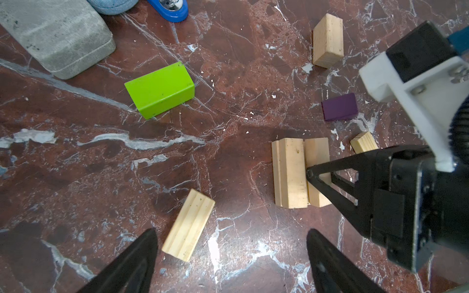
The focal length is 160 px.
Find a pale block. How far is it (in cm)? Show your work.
Position in the image: (364, 143)
Endpoints: (353, 148), (373, 138)
Span in the image = sqrt((373 - 353)^2 + (148 - 138)^2) = 22 px
True span ≈ 3.3 cm
Distance = focal length * true span / span in the image = 160 * 3.3 / 22 = 24.0 cm
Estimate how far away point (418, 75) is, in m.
0.108
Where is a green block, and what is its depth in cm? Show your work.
Position in the image: (163, 88)
Endpoints: (134, 102), (189, 76)
Span in the image = sqrt((189 - 134)^2 + (102 - 76)^2) = 61 px
True span ≈ 6.0 cm
Distance = focal length * true span / span in the image = 160 * 6.0 / 61 = 15.7 cm
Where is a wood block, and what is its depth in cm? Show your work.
Position in the image: (183, 237)
Endpoints: (176, 219), (201, 231)
Span in the image = sqrt((201 - 176)^2 + (231 - 219)^2) = 28 px
True span ≈ 2.9 cm
Distance = focal length * true span / span in the image = 160 * 2.9 / 28 = 16.6 cm
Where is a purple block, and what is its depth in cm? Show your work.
Position in the image: (339, 108)
Endpoints: (337, 97), (342, 119)
Span in the image = sqrt((342 - 337)^2 + (119 - 97)^2) = 23 px
True span ≈ 3.2 cm
Distance = focal length * true span / span in the image = 160 * 3.2 / 23 = 22.3 cm
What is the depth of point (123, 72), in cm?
18.8
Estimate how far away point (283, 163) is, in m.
0.195
